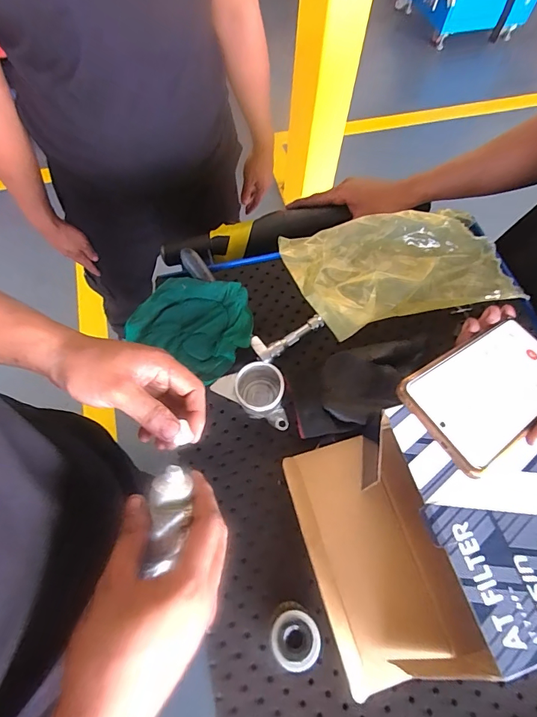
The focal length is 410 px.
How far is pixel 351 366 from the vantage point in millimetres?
476

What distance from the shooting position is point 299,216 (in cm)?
61.0

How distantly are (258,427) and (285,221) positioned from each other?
1.059 ft

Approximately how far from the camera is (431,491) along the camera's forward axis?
0.351m

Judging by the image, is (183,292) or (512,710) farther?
(183,292)

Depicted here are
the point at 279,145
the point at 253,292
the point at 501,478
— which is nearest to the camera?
the point at 501,478

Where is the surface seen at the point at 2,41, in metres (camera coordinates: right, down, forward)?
(-0.393, -0.469, 0.556)

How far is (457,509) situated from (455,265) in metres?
0.293

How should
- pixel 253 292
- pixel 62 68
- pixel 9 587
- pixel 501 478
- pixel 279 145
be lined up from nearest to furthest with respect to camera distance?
pixel 9 587, pixel 501 478, pixel 253 292, pixel 62 68, pixel 279 145

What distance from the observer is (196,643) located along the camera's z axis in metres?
0.280

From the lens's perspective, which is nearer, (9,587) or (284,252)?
(9,587)

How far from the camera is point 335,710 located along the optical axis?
14.57 inches

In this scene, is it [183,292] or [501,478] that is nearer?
[501,478]

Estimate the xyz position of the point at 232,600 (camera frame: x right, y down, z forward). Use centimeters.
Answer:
(-3.3, 21.4, 39.7)

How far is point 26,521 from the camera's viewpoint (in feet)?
0.946

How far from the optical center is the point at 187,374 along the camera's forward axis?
1.220ft

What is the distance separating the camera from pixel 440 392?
310 millimetres

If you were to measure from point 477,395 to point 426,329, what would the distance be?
0.181m

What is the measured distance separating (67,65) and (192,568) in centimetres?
71.6

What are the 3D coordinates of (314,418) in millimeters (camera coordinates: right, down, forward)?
(49, 61, 455)

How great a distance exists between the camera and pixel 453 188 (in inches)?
22.62

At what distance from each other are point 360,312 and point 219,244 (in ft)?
0.817

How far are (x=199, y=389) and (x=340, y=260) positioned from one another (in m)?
0.271
